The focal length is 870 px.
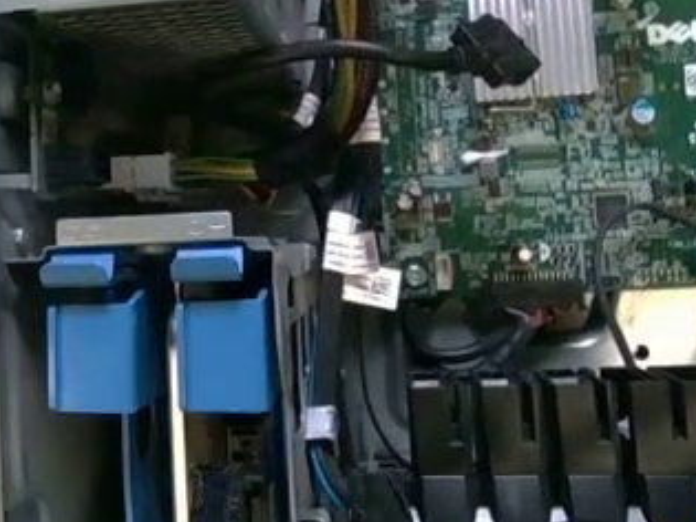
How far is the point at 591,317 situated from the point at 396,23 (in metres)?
0.138

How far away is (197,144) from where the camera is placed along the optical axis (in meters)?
0.336

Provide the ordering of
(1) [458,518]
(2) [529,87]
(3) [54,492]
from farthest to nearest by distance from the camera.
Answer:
(2) [529,87]
(1) [458,518]
(3) [54,492]

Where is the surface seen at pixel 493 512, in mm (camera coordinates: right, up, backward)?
(41, -72, -267)

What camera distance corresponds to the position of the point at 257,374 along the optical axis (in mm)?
210

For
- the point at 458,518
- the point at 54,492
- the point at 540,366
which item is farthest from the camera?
the point at 540,366

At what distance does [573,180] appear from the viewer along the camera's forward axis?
340 mm

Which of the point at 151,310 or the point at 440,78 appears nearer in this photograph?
the point at 151,310

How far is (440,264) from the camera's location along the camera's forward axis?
1.120ft

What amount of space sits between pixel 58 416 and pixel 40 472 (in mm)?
16

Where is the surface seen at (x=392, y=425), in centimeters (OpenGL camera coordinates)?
(1.6, -6.4, -35.7)

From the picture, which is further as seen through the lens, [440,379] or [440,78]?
[440,78]

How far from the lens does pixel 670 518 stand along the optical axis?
0.871 feet

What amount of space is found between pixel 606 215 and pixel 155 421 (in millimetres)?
192

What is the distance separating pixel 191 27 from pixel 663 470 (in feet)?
0.598

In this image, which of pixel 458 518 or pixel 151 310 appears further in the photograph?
pixel 458 518

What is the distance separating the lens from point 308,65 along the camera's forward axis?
0.347 m

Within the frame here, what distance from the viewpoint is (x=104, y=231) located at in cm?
20.9

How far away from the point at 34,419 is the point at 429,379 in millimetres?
123

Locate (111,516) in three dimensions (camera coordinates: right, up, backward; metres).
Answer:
(-0.076, -0.082, -0.279)

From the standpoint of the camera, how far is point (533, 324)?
33.4 cm

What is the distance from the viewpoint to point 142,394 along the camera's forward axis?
8.53 inches

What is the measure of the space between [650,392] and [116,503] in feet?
0.542
